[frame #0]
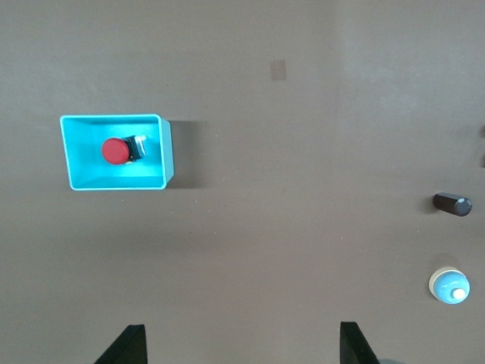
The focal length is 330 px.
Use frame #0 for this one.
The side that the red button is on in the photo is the left.
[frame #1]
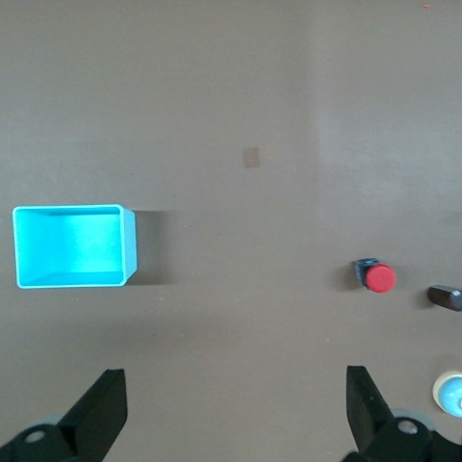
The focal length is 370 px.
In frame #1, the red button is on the right.
